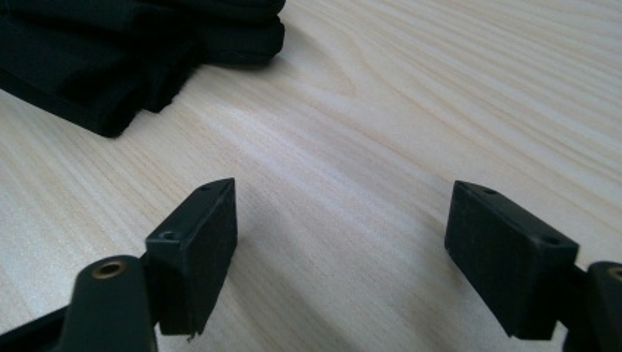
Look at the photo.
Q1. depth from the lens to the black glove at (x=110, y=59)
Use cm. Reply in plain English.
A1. The black glove at (x=110, y=59) is at a depth of 12.1 centimeters.

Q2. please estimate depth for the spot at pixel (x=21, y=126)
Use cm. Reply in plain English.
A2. Relative to the camera, the spot at pixel (x=21, y=126) sits at a depth of 13.0 centimeters.

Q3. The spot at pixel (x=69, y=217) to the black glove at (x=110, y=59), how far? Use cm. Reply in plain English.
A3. Measured point to point, the spot at pixel (x=69, y=217) and the black glove at (x=110, y=59) are 6.1 centimeters apart.

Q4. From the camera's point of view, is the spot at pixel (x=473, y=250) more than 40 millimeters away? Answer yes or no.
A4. yes

